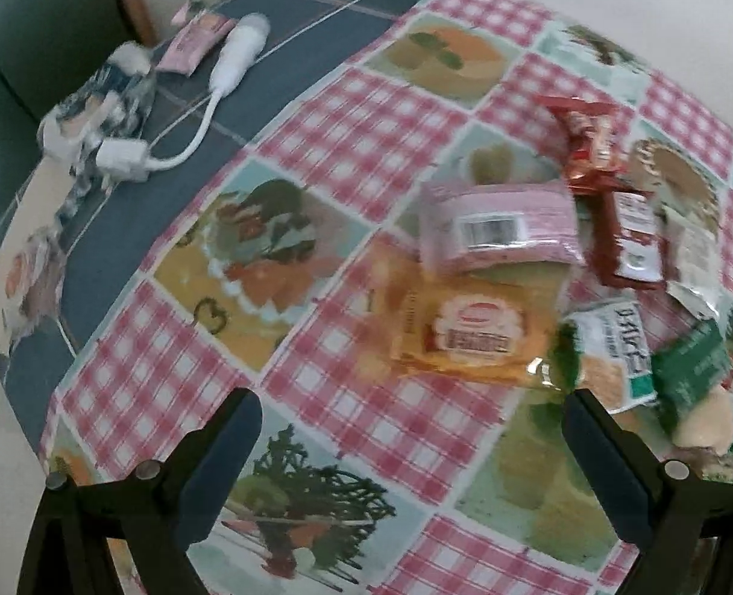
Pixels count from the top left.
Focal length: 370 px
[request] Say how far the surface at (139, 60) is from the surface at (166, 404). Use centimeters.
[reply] About 34.5 cm.
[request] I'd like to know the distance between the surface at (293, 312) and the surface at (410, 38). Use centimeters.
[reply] About 28.8 cm.
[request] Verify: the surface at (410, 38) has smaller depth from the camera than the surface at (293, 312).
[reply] No.
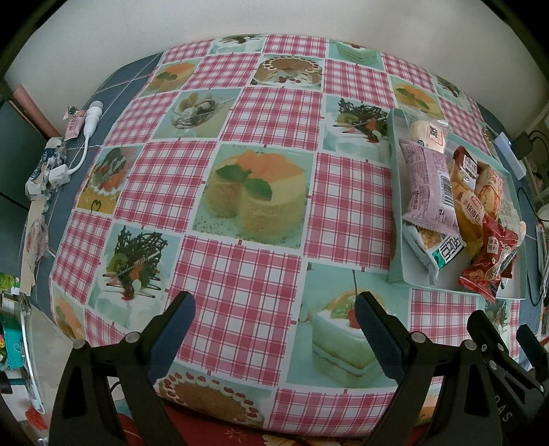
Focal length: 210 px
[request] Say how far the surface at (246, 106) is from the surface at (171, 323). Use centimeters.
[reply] About 28.5 cm.
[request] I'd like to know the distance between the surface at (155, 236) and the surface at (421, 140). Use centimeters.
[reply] About 32.4 cm.
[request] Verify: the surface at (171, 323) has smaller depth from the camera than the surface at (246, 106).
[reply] Yes.
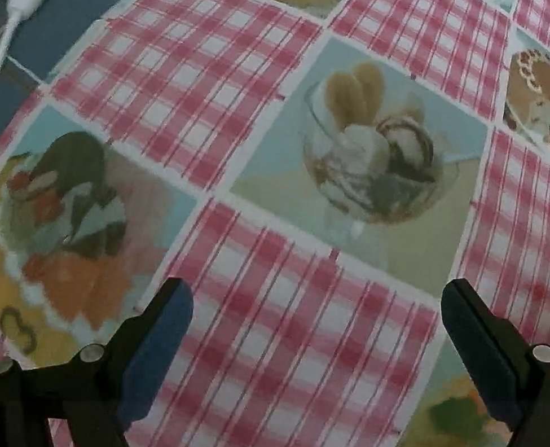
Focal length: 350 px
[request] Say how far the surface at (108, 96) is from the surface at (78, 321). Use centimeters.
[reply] About 11.6 cm.
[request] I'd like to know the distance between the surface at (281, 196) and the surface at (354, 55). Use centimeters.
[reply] About 9.9 cm.
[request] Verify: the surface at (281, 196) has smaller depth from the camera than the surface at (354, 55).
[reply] Yes.
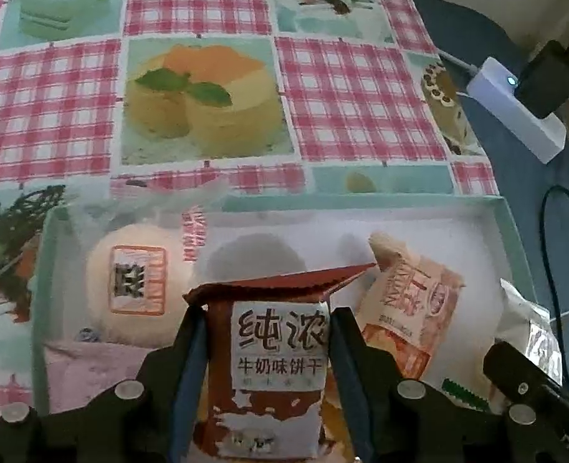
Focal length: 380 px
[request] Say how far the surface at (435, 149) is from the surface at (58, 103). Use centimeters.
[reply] About 28.6 cm.
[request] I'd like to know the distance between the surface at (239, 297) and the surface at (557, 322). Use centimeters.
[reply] About 28.0 cm.
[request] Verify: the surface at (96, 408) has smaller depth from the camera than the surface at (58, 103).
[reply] Yes.
